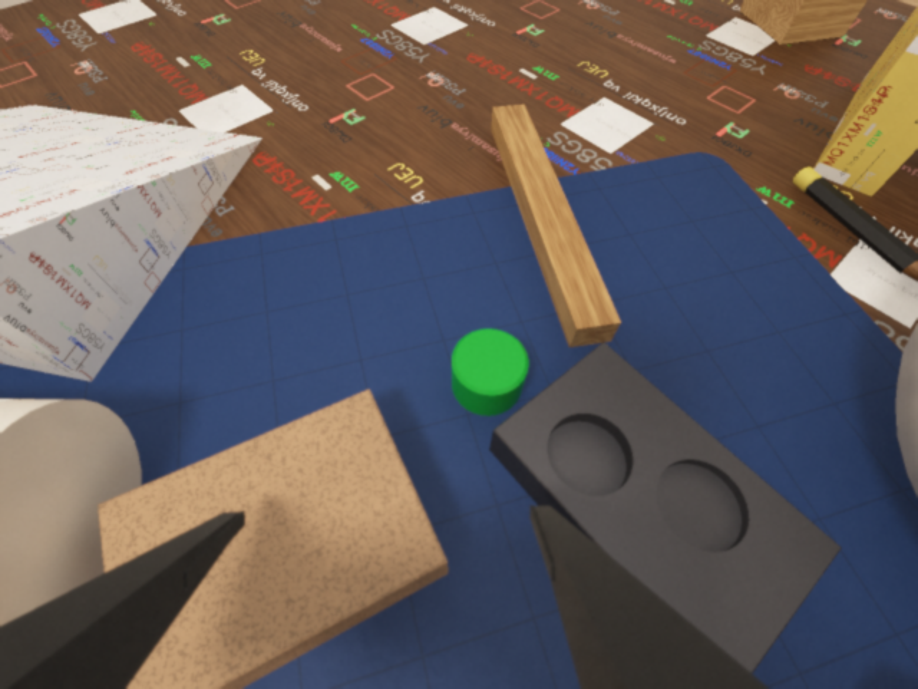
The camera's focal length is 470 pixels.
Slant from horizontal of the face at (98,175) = 23 degrees
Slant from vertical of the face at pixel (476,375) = 90 degrees
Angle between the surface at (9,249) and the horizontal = 90 degrees
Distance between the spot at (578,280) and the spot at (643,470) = 3.5 in
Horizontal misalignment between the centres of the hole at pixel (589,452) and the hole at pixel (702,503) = 1.5 in
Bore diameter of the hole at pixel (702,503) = 1.2 in
